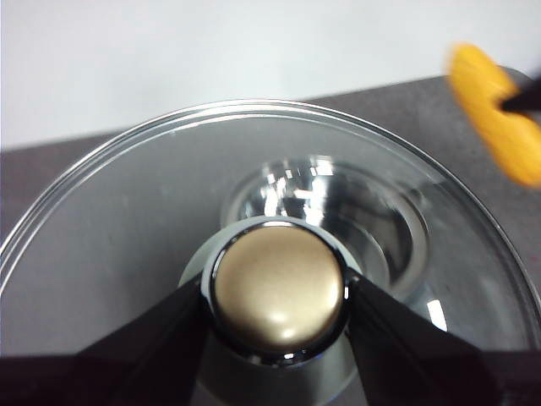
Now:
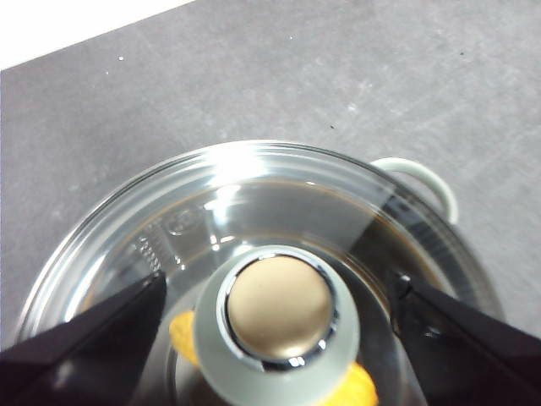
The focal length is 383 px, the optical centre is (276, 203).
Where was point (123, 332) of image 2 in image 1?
on the gripper
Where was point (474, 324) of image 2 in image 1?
on the gripper
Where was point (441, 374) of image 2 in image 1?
on the gripper
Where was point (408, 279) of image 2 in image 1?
on the gripper
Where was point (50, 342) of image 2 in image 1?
on the gripper
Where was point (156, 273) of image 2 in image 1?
on the gripper
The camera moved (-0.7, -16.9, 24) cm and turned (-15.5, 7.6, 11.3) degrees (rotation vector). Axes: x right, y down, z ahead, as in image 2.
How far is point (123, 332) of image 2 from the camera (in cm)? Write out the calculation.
Match in image 1: it moves with the camera, so can't triangulate
Depth by eye ≈ 10.2 cm
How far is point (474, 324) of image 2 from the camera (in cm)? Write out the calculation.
Match in image 1: it moves with the camera, so can't triangulate
Depth by eye ≈ 9.1 cm
